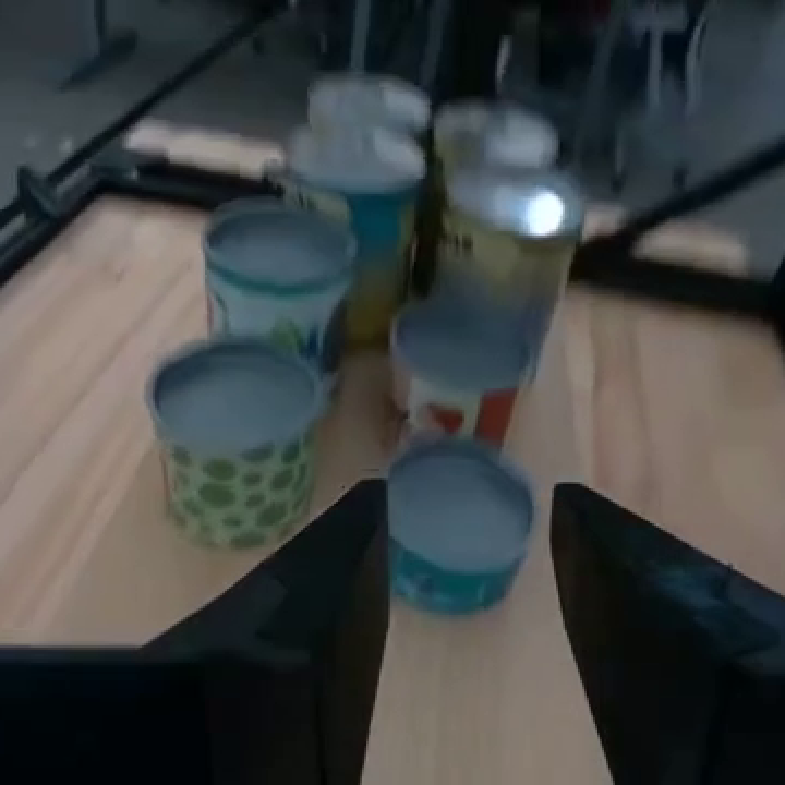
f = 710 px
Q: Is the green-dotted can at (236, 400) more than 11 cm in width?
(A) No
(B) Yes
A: (A) No
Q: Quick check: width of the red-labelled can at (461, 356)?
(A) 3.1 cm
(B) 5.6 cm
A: (B) 5.6 cm
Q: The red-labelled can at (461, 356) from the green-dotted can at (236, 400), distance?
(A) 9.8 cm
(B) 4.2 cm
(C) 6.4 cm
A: (A) 9.8 cm
